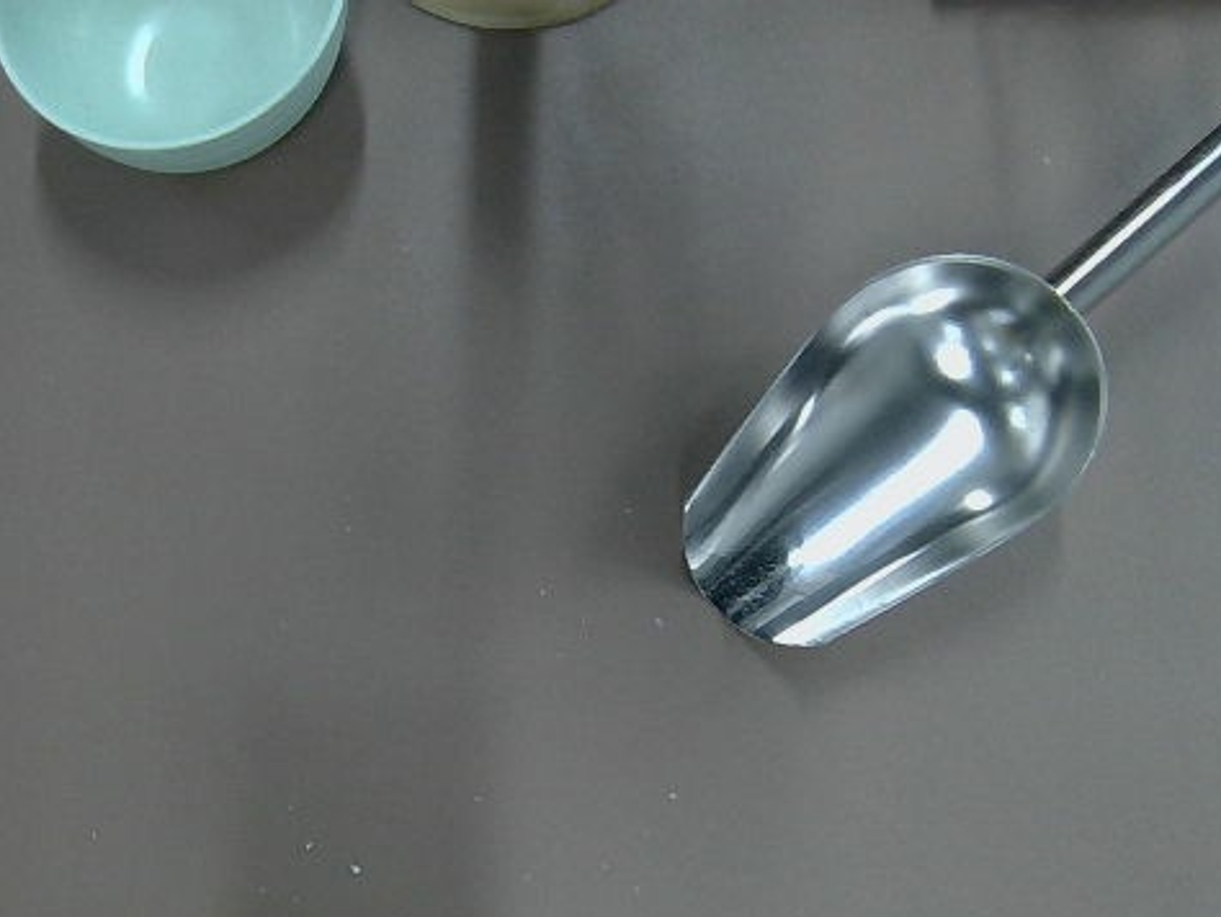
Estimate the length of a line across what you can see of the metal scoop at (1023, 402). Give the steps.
True size ≈ 8.9 cm
Opposite edges: (940, 259), (1071, 484)
Apparent size = √((1071 - 940)² + (484 - 259)²) = 260 px
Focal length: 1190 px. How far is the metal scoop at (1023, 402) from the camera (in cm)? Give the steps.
Depth = focal length · true size / apparent size = 1190 · 8.9 / 260 = 40.7 cm
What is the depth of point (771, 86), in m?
0.464
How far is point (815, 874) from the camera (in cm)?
42.3
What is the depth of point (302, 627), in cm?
45.4
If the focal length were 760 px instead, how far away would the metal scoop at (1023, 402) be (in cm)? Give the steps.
Depth = focal length · true size / apparent size = 760 · 8.9 / 260 = 26.0 cm
